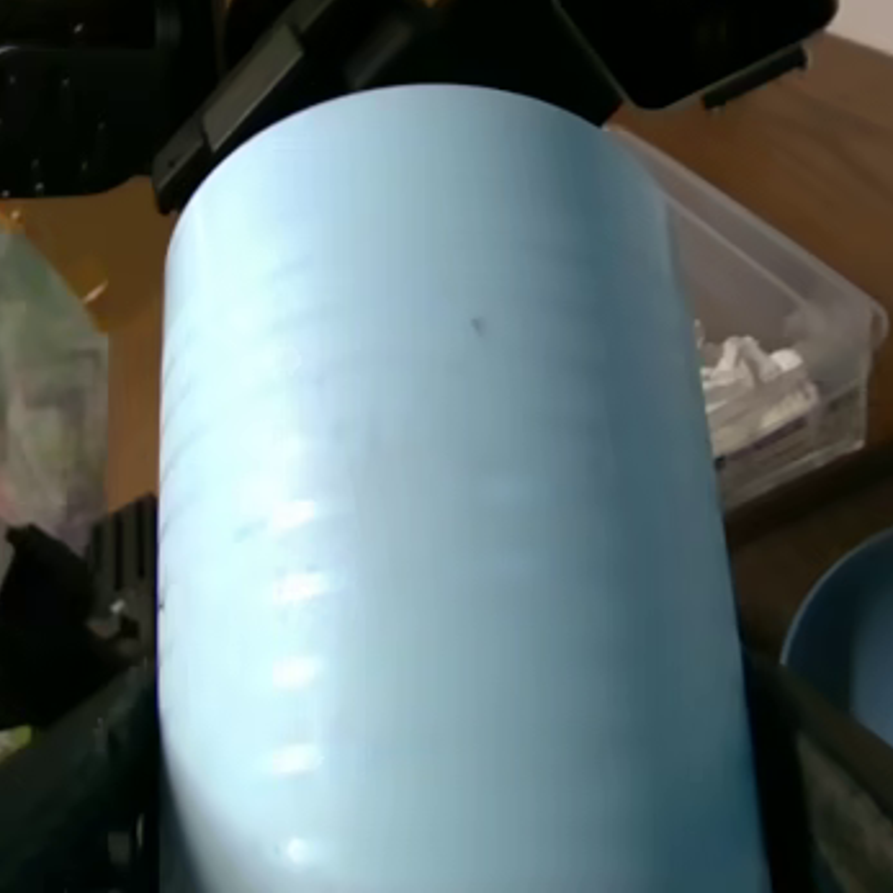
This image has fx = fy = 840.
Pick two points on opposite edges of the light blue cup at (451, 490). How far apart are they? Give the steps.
Real span ~ 5.9 cm
Endpoints: (163, 490), (714, 490)
Apparent span = 714 - 163 = 551 px
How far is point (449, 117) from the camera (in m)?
0.09
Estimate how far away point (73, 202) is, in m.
0.90
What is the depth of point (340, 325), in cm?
8.2
